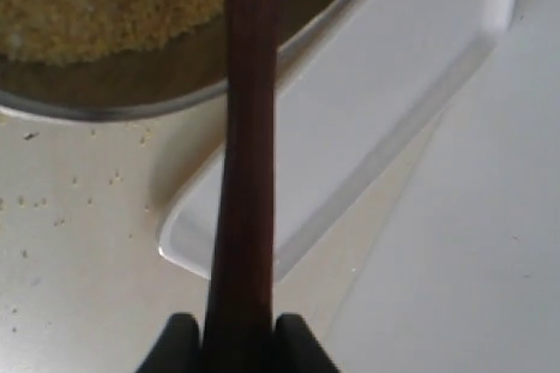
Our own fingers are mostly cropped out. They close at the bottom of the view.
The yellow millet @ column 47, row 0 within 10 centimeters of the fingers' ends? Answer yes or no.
yes
